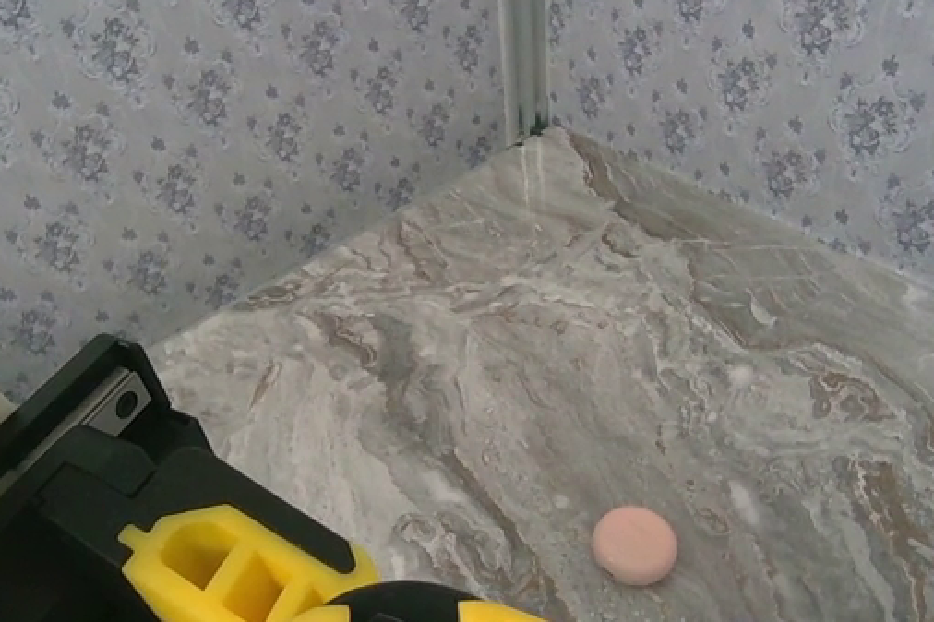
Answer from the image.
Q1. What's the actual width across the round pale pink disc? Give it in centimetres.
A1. 4.8 centimetres.

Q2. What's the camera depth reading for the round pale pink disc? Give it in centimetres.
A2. 43.1 centimetres.

